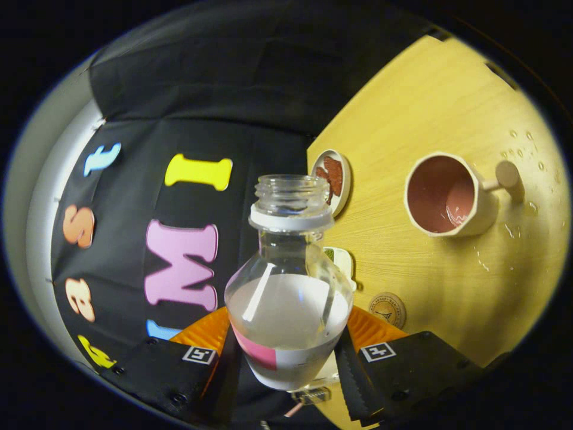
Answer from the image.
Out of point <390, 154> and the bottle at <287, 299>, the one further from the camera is point <390, 154>.
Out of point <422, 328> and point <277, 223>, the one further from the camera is point <422, 328>.
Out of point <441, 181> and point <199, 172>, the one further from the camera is point <199, 172>.
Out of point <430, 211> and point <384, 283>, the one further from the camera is point <384, 283>.
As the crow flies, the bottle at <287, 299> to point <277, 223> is 0.038 metres.
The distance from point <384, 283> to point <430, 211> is 0.187 metres.
